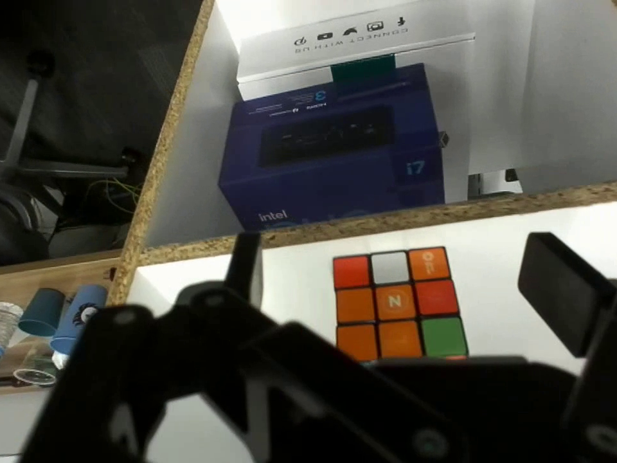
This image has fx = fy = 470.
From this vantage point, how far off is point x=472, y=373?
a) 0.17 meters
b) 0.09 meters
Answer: b) 0.09 meters
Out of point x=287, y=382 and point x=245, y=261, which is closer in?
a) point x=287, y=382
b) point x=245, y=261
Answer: a) point x=287, y=382
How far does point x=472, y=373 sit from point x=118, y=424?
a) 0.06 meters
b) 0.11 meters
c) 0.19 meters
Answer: a) 0.06 meters
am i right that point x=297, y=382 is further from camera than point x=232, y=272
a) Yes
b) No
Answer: b) No
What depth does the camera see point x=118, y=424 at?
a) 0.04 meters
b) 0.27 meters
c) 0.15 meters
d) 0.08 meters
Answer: d) 0.08 meters
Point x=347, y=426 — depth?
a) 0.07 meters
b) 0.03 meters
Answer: a) 0.07 meters
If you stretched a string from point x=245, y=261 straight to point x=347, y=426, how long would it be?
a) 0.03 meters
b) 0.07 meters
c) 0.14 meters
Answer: b) 0.07 meters
